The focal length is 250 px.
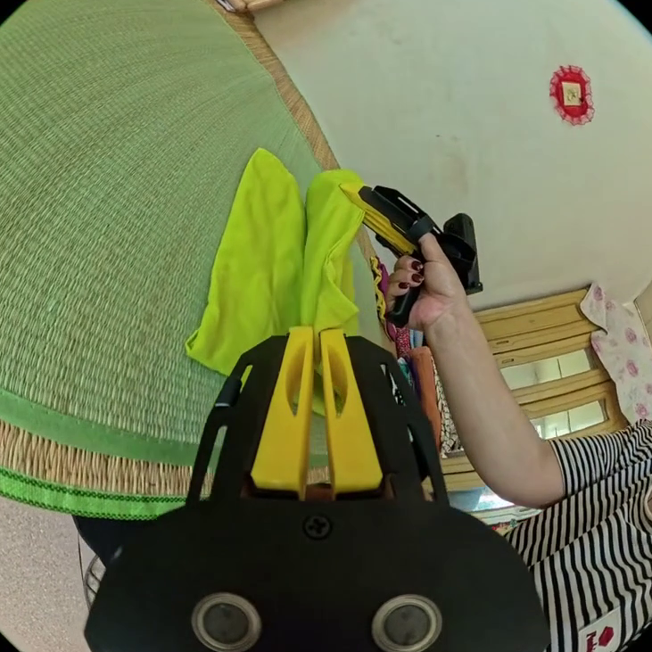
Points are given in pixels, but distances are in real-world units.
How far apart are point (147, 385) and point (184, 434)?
0.051 meters

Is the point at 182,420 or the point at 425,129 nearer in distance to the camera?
the point at 182,420

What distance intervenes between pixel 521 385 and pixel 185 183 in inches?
90.09

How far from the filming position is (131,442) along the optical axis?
0.422 ft

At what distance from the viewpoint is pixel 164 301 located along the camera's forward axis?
188 millimetres

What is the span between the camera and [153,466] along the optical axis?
138 millimetres

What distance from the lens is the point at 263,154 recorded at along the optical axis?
38.7 cm

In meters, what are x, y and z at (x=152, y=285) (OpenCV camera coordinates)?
(-0.144, -0.035, 0.178)

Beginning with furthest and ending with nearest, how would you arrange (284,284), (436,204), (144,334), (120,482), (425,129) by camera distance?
(436,204) > (425,129) > (284,284) > (144,334) > (120,482)

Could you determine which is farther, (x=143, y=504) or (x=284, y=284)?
(x=284, y=284)

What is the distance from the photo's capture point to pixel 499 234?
4.204ft

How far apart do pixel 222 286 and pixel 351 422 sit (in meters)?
0.222

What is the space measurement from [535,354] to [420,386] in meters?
1.423

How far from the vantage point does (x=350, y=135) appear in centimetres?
88.8

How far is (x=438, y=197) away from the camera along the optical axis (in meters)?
1.129

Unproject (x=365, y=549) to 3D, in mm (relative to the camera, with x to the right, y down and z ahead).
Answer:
(9, 48, 40)

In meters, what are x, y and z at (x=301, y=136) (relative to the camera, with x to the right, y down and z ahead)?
(-0.071, -0.574, 0.640)

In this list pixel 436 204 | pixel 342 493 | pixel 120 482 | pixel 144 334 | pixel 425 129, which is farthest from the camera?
pixel 436 204

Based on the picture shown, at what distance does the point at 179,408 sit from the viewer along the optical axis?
0.177 m

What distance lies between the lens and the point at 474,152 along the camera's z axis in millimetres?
878

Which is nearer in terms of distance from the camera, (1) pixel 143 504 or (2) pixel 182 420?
(1) pixel 143 504

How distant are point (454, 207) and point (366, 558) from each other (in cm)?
148.5

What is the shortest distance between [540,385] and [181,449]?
2318 millimetres
